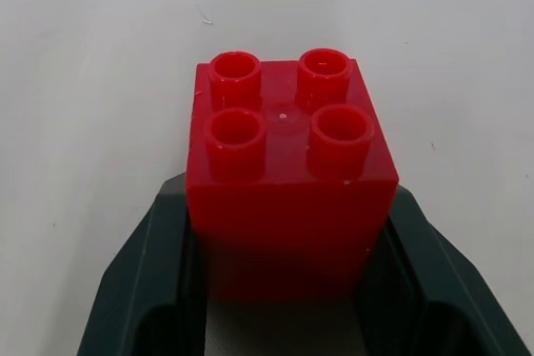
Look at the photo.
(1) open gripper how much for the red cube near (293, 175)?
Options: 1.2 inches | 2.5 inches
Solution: 1.2 inches
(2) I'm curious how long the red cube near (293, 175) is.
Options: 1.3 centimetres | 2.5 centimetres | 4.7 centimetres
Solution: 4.7 centimetres
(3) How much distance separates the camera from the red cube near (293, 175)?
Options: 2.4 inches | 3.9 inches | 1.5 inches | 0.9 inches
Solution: 2.4 inches
